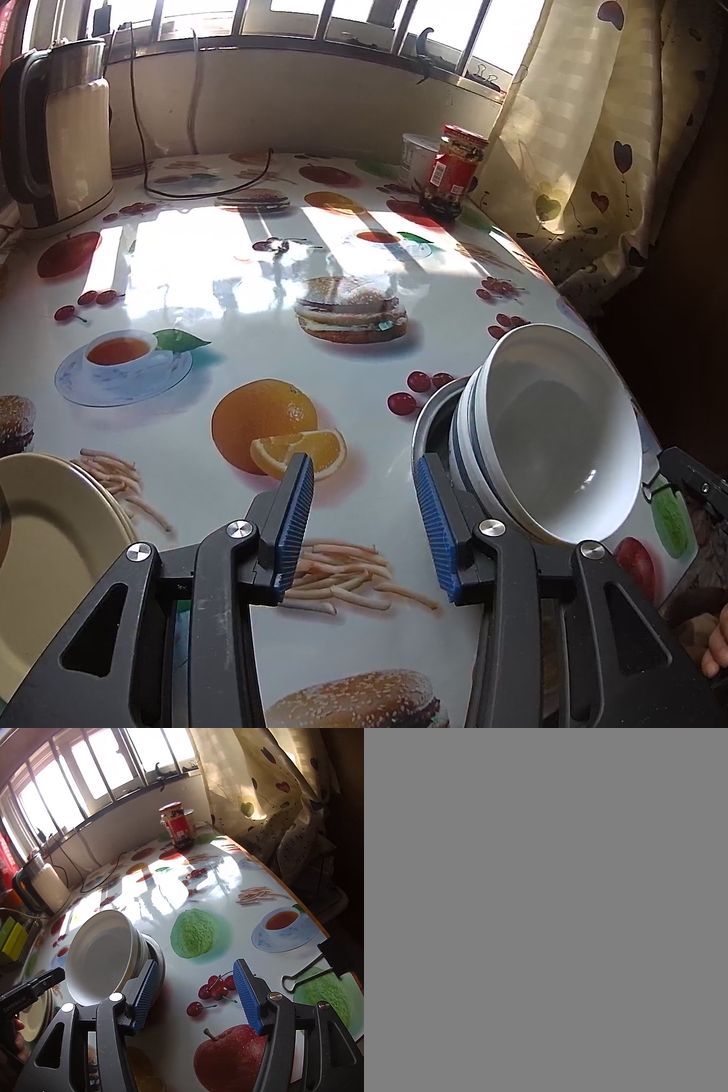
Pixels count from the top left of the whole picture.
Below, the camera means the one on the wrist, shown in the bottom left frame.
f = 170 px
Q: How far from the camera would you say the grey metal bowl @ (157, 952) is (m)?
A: around 0.194 m
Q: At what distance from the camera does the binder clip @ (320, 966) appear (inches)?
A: around 5.5 in
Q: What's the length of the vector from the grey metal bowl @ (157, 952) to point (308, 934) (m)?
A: around 0.191 m
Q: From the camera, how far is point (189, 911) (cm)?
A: around 28.3 cm
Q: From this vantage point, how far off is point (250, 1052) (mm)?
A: around 111 mm
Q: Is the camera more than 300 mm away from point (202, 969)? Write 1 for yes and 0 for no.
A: 0
